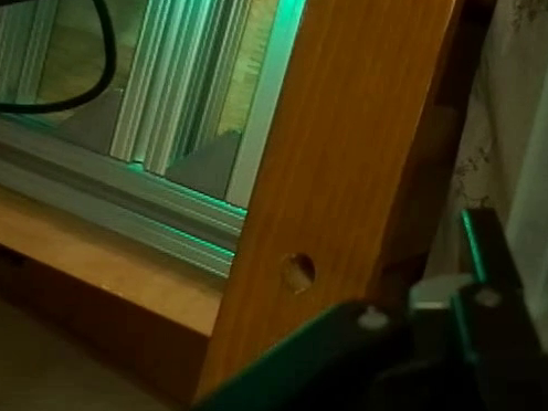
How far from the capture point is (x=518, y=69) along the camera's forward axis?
0.442 m

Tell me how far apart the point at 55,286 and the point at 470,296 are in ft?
5.346

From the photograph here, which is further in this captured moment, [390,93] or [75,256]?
[75,256]

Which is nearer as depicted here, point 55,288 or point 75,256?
point 75,256

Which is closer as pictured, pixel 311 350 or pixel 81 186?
pixel 311 350

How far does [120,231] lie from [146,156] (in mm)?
42

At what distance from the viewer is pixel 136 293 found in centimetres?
49.3

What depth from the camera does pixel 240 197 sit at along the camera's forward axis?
1.345 ft

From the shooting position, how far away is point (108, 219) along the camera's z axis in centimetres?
45.0

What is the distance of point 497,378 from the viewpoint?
97 millimetres

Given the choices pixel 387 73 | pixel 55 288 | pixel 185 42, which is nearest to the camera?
pixel 387 73

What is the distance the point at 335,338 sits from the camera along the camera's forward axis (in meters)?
0.117

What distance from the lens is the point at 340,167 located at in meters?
0.343

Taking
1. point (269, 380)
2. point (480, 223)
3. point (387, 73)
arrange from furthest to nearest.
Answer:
point (387, 73), point (480, 223), point (269, 380)

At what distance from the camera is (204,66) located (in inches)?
16.61

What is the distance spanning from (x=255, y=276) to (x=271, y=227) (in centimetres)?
2.4

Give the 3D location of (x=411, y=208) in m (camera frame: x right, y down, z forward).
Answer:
(0.075, 0.002, 0.435)

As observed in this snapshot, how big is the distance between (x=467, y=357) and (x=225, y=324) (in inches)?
10.90

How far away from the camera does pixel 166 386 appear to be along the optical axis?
5.183ft

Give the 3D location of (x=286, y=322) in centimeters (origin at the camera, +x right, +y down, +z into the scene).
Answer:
(0.6, 5.1, 36.1)

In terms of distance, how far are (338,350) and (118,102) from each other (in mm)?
351

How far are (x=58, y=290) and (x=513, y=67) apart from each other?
1376 millimetres

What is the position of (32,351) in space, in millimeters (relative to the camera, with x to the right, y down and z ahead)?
(-431, 264, 1573)
